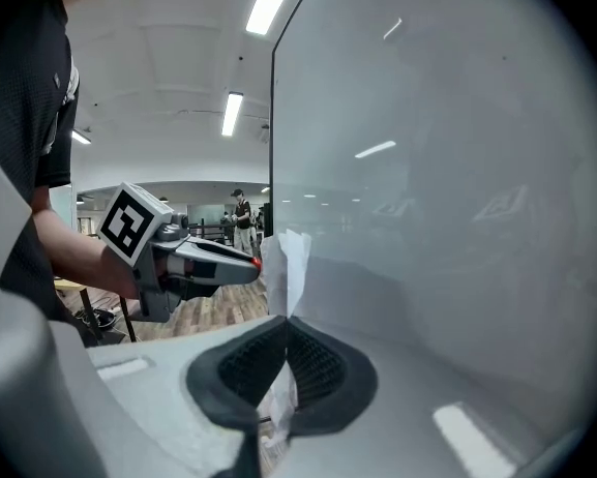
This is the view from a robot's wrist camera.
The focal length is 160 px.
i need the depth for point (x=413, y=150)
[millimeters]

103 mm

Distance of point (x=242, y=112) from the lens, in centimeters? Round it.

292 cm

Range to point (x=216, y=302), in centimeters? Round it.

207 cm

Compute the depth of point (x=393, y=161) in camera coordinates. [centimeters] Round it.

12 cm

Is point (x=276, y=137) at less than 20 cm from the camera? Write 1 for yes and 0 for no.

0

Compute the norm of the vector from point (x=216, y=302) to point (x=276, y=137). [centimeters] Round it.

240 cm

